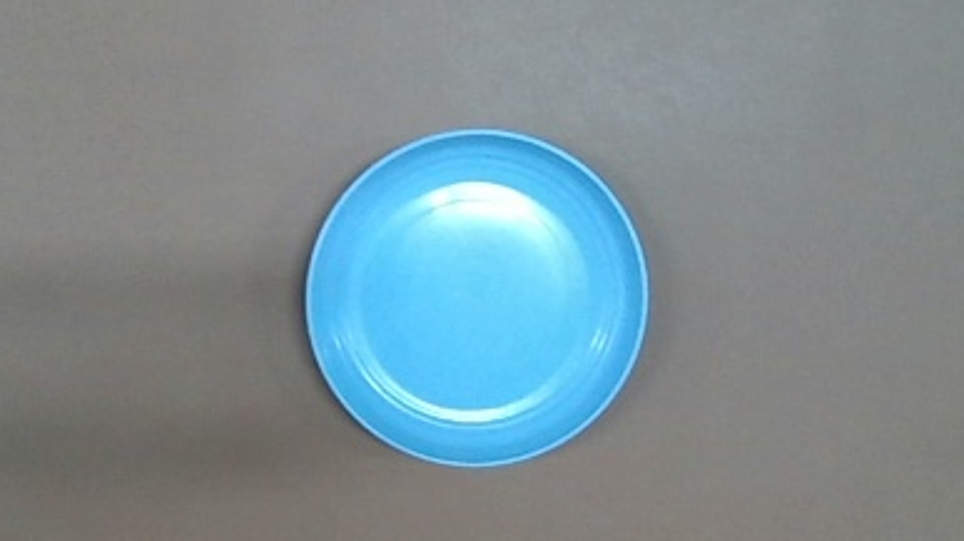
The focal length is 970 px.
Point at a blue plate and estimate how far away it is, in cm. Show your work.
Location: (477, 272)
Edge pixels: (307, 297), (646, 297)
Apparent size = 646 − 307 = 339 px
Real size ≈ 19.6 cm
Depth = focal length × real size ÷ apparent size = 970 × 19.6 ÷ 339 = 56.1 cm
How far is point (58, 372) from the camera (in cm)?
59.1
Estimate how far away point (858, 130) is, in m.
0.56
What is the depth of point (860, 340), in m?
0.58
